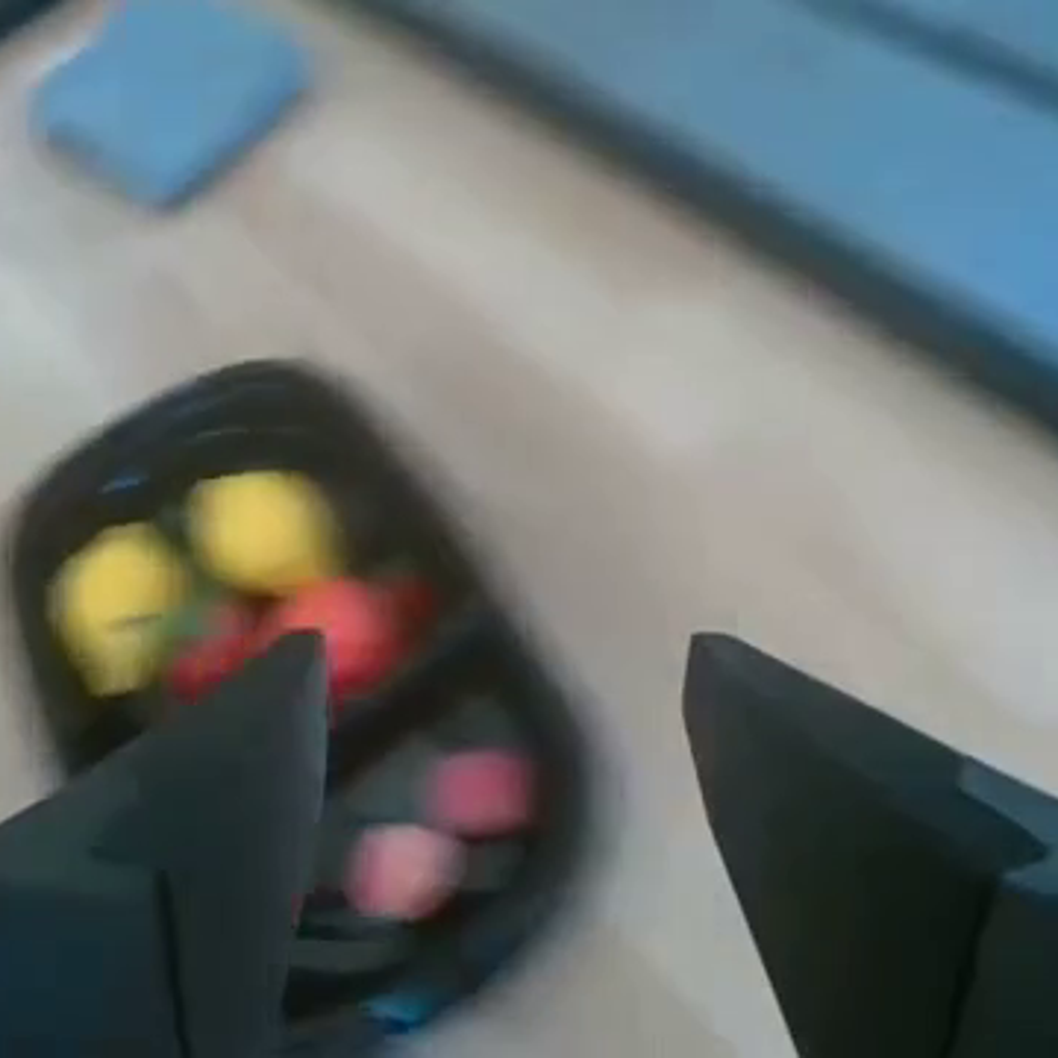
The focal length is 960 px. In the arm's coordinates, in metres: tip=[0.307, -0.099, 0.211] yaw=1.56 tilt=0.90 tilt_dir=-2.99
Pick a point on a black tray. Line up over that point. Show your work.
Black tray: at (260, 415)
Where the gripper would land: (609, 938)
Error right in the picture ≈ -0.119 m
Error up in the picture ≈ 0.193 m
Picture right, in the arm's axes = (cos(yaw), sin(yaw)) = (cos(1.56), sin(1.56)) = (0.011, 1.000)
Picture up, in the arm's axes = (-sin(yaw), cos(yaw)) = (-1.000, 0.011)
Move = error right * picture right + error up * picture up = -0.119 * (0.011, 1.000) + 0.193 * (-1.000, 0.011) = (-0.194, -0.117) m
New position = tip + move = (0.307, -0.099) + (-0.194, -0.117) = (0.113, -0.216) m
Distance to move = sqrt((-0.194)^2 + (-0.117)^2) = 0.227 m
Lined up before the move (within 0.02 m)? 0.227 >= 0.02, so no
